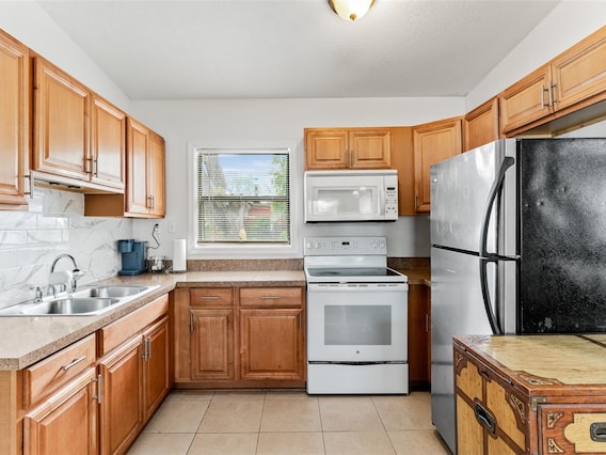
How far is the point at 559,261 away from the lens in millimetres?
1569

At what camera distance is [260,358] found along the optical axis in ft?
8.97

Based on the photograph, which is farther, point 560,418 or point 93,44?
point 93,44

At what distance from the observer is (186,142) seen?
10.9 ft

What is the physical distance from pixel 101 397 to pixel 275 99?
269 centimetres

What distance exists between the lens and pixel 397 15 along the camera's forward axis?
2.08 metres

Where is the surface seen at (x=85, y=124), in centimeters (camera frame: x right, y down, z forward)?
(-123, -58, 198)

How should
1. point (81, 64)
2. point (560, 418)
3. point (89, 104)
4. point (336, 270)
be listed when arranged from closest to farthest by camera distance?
point (560, 418) → point (89, 104) → point (81, 64) → point (336, 270)

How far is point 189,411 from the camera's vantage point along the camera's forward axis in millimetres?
2490

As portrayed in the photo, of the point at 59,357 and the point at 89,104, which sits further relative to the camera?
the point at 89,104

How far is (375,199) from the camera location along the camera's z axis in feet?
9.63

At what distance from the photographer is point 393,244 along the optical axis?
3.34 metres

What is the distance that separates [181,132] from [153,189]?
0.69 meters

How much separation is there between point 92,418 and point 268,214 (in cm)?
214

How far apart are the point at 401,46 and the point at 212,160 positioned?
188cm

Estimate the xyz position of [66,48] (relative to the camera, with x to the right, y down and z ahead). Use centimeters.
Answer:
(-153, -115, 225)

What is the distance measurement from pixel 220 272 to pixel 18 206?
71.9 inches

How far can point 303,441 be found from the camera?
2.15 metres

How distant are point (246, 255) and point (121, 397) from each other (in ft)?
5.40

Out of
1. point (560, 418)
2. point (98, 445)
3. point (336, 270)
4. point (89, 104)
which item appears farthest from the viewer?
point (336, 270)

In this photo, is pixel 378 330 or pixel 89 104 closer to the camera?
pixel 89 104

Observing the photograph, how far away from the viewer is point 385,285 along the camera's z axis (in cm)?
271

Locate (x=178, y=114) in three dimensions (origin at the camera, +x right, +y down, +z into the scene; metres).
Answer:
(-1.17, -1.06, 3.32)
